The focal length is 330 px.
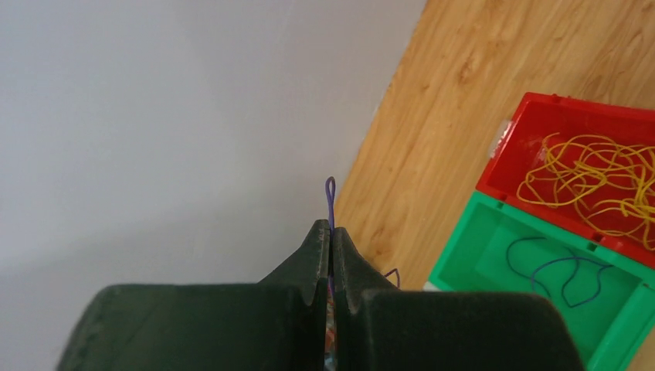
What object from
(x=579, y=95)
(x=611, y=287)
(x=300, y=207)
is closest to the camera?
(x=611, y=287)

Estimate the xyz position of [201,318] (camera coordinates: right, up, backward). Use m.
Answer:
(-0.013, -0.013, -0.032)

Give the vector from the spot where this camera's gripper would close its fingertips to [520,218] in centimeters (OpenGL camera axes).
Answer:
(19.1, -1.2, -18.9)

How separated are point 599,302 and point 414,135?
0.33 meters

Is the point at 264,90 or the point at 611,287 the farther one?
the point at 264,90

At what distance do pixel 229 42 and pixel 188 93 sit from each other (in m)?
0.09

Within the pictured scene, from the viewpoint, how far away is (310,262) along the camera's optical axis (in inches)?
3.80

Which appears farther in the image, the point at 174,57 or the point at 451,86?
the point at 451,86

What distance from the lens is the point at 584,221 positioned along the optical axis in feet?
1.17

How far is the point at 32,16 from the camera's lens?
349 mm

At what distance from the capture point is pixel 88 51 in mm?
383

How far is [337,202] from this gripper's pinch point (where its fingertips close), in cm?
51.9

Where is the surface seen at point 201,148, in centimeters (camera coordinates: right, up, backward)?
(-19.5, 6.0, -49.4)

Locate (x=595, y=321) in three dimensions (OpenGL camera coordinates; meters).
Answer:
(0.265, -0.134, -0.334)

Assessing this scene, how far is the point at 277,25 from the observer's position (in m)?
0.48

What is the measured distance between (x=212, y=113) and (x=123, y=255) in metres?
0.25

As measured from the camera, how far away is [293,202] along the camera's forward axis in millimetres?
623

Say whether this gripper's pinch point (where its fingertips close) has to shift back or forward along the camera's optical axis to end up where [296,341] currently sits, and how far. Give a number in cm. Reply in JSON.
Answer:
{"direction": "back", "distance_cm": 10.9}

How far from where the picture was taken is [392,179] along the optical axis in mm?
575

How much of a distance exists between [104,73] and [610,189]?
1.925ft

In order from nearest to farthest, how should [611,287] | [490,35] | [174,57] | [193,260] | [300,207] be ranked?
1. [611,287]
2. [174,57]
3. [490,35]
4. [193,260]
5. [300,207]

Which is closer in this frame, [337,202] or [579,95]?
[579,95]

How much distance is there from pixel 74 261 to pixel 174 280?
5.59 inches

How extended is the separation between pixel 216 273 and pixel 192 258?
0.06m

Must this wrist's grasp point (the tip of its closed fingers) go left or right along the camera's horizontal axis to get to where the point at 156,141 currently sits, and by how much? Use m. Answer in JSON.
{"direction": "left", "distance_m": 0.243}

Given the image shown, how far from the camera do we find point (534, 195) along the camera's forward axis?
1.256 ft

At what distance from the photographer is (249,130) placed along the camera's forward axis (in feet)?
1.71
